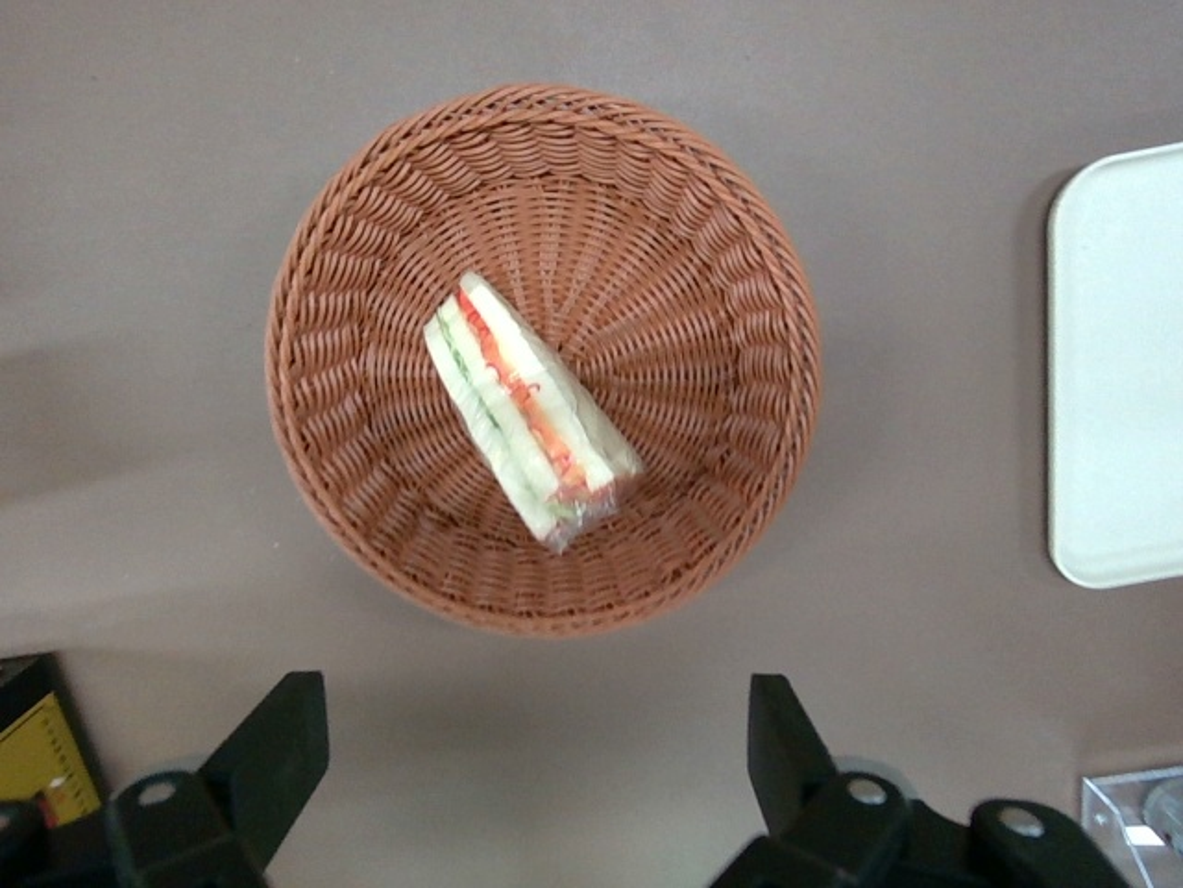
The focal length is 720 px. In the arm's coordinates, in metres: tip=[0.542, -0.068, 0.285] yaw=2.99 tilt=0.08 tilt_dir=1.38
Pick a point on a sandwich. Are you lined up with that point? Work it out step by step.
Sandwich: pixel (527, 411)
Where the gripper would land: (567, 483)
Error right in the image ≈ -0.019 m
Error up in the image ≈ 0.027 m
Image right, in the arm's axes = (cos(yaw), sin(yaw)) = (cos(2.99), sin(2.99)) = (-0.989, 0.151)
Image up, in the arm's axes = (-sin(yaw), cos(yaw)) = (-0.151, -0.989)
Move = error right · image right + error up · image up = -0.019 · (-0.989, 0.151) + 0.027 · (-0.151, -0.989) = (0.015, -0.030) m
New position = tip + move = (0.542, -0.068) + (0.015, -0.030) = (0.557, -0.098) m
Distance to move = √(0.015² + (-0.030)²) = 0.034 m
Lined up (within 0.02 m)? 0.034 ≥ 0.02, so no
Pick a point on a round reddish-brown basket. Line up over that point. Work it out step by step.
Round reddish-brown basket: pixel (350, 243)
Where the gripper would land: (567, 483)
Error right in the image ≈ -0.114 m
Error up in the image ≈ 0.106 m
Image right, in the arm's axes = (cos(yaw), sin(yaw)) = (cos(2.99), sin(2.99)) = (-0.989, 0.151)
Image up, in the arm's axes = (-sin(yaw), cos(yaw)) = (-0.151, -0.989)
Move = error right · image right + error up · image up = -0.114 · (-0.989, 0.151) + 0.106 · (-0.151, -0.989) = (0.097, -0.122) m
New position = tip + move = (0.542, -0.068) + (0.097, -0.122) = (0.639, -0.190) m
Distance to move = √(0.097² + (-0.122)²) = 0.156 m
Already lined up (within 0.02 m)? 0.156 ≥ 0.02, so no
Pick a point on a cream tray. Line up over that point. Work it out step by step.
Cream tray: pixel (1121, 370)
Where the gripper would land: (567, 483)
Error right in the image ≈ 0.330 m
Error up in the image ≈ 0.031 m
Image right, in the arm's axes = (cos(yaw), sin(yaw)) = (cos(2.99), sin(2.99)) = (-0.989, 0.151)
Image up, in the arm's axes = (-sin(yaw), cos(yaw)) = (-0.151, -0.989)
Move = error right · image right + error up · image up = 0.330 · (-0.989, 0.151) + 0.031 · (-0.151, -0.989) = (-0.331, 0.019) m
New position = tip + move = (0.542, -0.068) + (-0.331, 0.019) = (0.211, -0.049) m
Distance to move = √((-0.331)² + 0.019²) = 0.332 m
Already lined up (within 0.02 m)? 0.332 ≥ 0.02, so no
